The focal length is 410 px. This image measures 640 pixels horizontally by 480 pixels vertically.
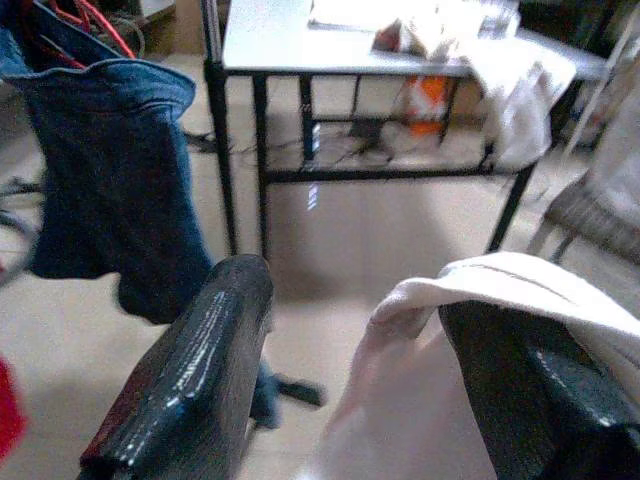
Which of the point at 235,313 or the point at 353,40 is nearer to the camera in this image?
the point at 235,313

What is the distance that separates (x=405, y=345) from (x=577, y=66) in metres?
0.886

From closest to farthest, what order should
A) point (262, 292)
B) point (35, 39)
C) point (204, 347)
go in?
point (204, 347), point (262, 292), point (35, 39)

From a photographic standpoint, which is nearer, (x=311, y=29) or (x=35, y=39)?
(x=35, y=39)

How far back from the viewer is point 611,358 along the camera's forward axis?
0.218ft

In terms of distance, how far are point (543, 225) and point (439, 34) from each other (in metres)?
0.527

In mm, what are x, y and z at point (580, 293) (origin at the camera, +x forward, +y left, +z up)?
(73, -47, -9)

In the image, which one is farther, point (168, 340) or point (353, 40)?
point (353, 40)

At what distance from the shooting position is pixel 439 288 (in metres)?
0.081

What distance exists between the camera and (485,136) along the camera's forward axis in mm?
792

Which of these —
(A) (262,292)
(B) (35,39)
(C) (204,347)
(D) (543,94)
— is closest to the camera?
(C) (204,347)

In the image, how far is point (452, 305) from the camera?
0.087 m

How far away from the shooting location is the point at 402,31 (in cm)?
72.8

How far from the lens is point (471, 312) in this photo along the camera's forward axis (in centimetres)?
8.0

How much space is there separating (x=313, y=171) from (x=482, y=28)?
0.550m

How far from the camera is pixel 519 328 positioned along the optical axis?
0.223 feet

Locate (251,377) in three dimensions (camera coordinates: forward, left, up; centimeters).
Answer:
(7.9, 1.4, -2.6)

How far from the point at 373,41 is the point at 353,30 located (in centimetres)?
14.2

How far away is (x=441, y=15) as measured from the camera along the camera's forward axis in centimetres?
75.8

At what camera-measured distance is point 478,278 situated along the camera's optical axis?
0.076 metres

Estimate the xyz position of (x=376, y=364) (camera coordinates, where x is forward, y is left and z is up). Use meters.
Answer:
(0.109, -0.014, -0.033)

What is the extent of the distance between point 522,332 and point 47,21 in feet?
1.432

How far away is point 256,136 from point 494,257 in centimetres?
75.4
